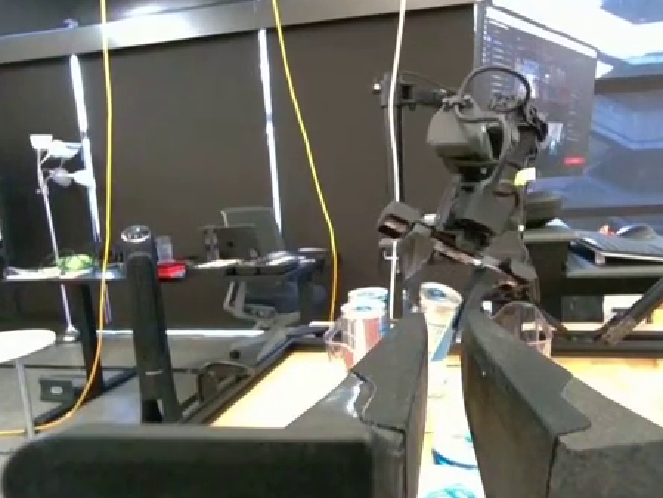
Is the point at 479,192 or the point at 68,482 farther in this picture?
the point at 479,192

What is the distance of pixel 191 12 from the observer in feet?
10.606

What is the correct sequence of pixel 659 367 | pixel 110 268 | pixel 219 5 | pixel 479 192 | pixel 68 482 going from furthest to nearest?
pixel 219 5 → pixel 110 268 → pixel 659 367 → pixel 479 192 → pixel 68 482

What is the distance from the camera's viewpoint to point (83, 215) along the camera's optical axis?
364.8 cm

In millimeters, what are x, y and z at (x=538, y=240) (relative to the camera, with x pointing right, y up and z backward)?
(466, 20, -1033)

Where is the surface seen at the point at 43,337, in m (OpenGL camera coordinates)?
(-0.981, -0.305, -1.749)

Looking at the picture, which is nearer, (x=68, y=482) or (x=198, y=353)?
(x=68, y=482)

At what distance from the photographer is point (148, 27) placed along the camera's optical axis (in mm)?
3330

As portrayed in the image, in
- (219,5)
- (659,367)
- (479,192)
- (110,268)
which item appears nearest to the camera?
(479,192)

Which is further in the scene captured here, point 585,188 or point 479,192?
point 585,188

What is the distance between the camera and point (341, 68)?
9.825 feet

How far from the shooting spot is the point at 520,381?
0.222 ft

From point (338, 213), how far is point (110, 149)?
1.694m

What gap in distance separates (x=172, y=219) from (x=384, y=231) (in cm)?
313.8

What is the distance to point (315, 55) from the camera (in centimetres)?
303.3

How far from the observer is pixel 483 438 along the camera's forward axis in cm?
8.1

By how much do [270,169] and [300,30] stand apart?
88.6cm

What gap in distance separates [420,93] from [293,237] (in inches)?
82.00

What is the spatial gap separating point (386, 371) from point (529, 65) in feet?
4.130

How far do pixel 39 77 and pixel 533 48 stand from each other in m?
3.620

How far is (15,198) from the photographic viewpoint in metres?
3.786

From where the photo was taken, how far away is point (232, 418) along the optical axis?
59.4 cm

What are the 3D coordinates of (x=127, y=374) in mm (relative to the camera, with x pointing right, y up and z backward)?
(-1162, -724, -2887)
